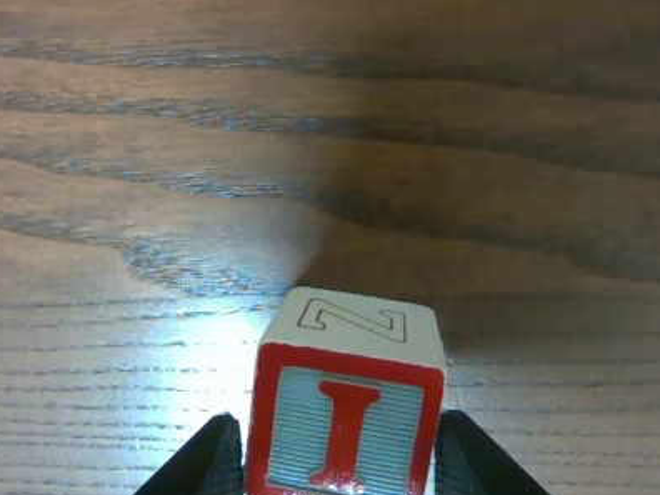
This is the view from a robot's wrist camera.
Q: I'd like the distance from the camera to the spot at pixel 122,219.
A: It's about 115mm away.
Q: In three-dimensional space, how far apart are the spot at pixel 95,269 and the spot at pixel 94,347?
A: Close to 19mm.
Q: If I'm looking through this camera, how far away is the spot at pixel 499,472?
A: The depth is 71mm.
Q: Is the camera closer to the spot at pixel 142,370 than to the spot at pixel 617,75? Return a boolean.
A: False
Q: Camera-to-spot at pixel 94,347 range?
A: It's 122mm away.
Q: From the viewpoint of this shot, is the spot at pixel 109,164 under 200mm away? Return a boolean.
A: True
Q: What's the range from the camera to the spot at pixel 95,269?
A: Its depth is about 118mm.
